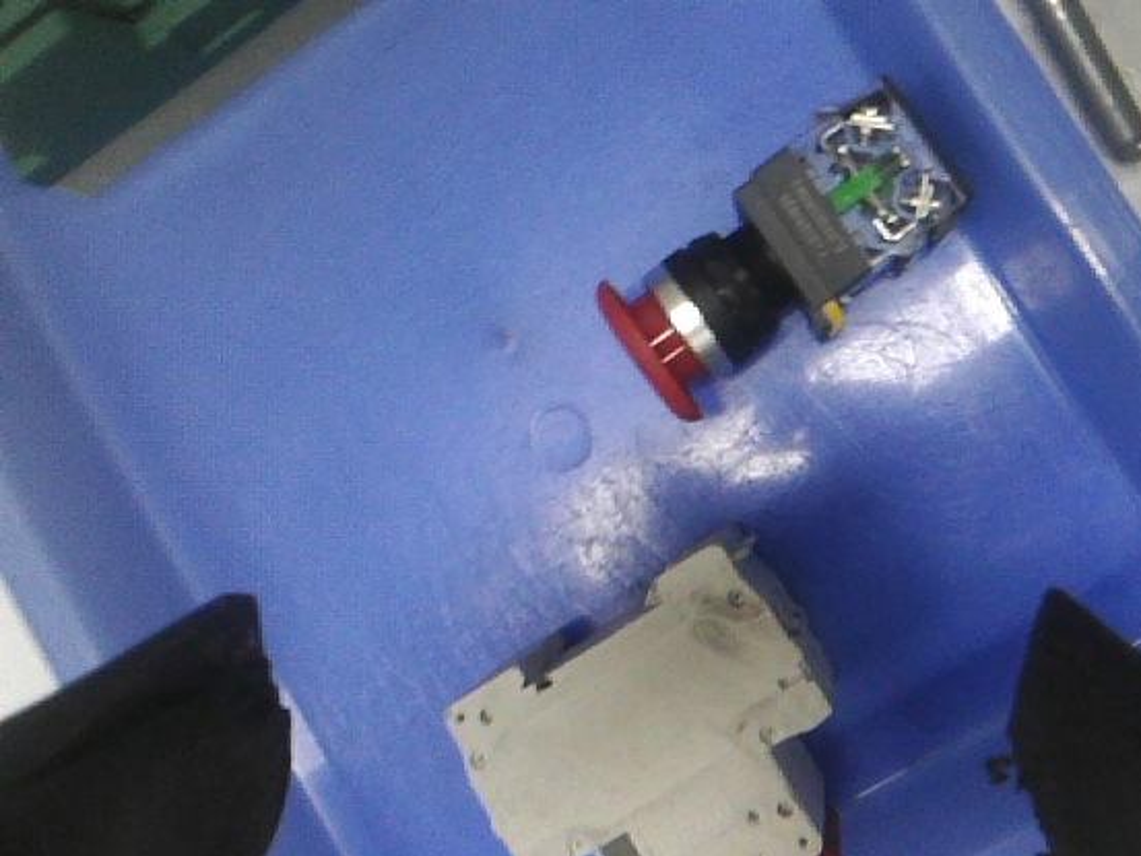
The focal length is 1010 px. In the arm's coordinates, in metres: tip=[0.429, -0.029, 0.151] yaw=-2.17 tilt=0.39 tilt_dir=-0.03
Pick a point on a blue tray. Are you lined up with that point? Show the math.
Blue tray: at (314, 372)
Going straight down, the gripper lands at: (742, 609)
Offset right in the image ≈ -0.115 m
Offset up in the image ≈ 0.046 m
Image right, in the arm's axes = (cos(yaw), sin(yaw)) = (cos(-2.17), sin(-2.17)) = (-0.564, -0.826)
Image up, in the arm's axes = (-sin(yaw), cos(yaw)) = (0.826, -0.564)
Move = offset right × image right + offset up × image up = -0.115 × (-0.564, -0.826) + 0.046 × (0.826, -0.564) = (0.103, 0.069) m
New position = tip + move = (0.429, -0.029) + (0.103, 0.069) = (0.532, 0.040) m
Length of the move = √(0.103² + 0.069²) = 0.124 m
Lined up (within 0.02 m)? 0.124 ≥ 0.02, so no
